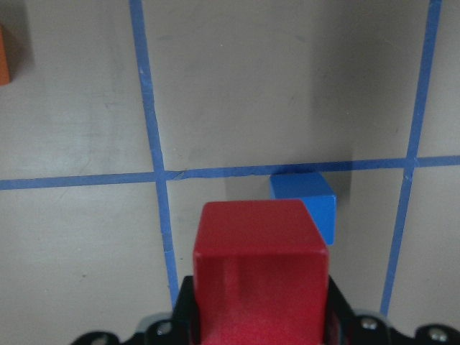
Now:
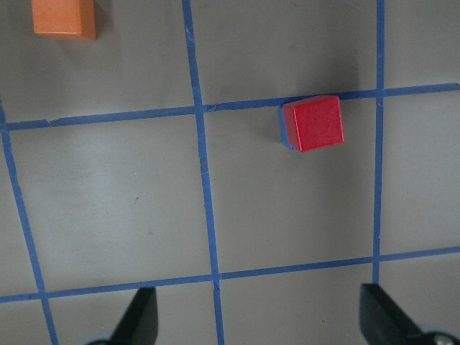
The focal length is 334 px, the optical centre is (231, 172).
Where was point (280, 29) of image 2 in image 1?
[278, 73]
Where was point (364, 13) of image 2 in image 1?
[403, 54]
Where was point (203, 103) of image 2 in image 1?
[166, 169]
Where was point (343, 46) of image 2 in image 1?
[367, 100]
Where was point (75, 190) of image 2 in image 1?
[3, 265]
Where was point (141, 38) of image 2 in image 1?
[75, 80]
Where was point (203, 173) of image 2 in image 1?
[167, 251]
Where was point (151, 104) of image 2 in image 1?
[94, 168]
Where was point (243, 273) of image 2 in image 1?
out of view
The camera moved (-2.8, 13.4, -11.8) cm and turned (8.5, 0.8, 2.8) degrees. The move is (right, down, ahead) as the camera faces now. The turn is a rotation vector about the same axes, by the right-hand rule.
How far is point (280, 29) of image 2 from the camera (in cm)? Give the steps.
Same point in image 1: (278, 73)
Lens distortion: small
Corrected for the turn = (278, 73) rotated by (-8.5, -0.8, -2.8) degrees = (268, 123)
Parallax in y = 123 - 29 = 94 px
Pixels from centre = 123 - 172 = -49 px
Depth = (focal length · move down - pixels from centre · move ahead) / parallax = (334 · 13.4 - (-49) · (-11.8)) / 94 = (4475.6 - 578.2) / 94 = 3897.4 / 94 = 41.5 cm
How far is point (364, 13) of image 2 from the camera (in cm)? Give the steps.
Same point in image 1: (403, 54)
Lens distortion: small
Corrected for the turn = (403, 54) rotated by (-8.5, -0.8, -2.8) degrees = (386, 100)
Parallax in y = 100 - 13 = 87 px
Pixels from centre = 100 - 172 = -72 px
Depth = (focal length · move down - pixels from centre · move ahead) / parallax = (334 · 13.4 - (-72) · (-11.8)) / 87 = (4475.6 - 849.6) / 87 = 3626 / 87 = 41.7 cm
